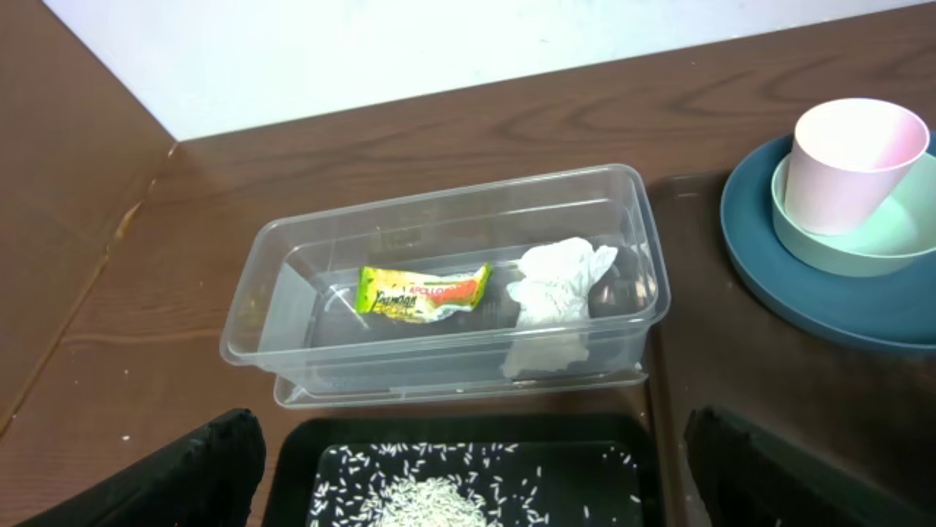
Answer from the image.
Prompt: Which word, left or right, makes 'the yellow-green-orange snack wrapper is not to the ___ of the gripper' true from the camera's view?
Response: right

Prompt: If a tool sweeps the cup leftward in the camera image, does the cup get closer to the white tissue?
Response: yes

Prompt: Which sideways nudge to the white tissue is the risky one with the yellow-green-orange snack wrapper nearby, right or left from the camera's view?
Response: left

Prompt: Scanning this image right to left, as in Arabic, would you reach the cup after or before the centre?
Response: before

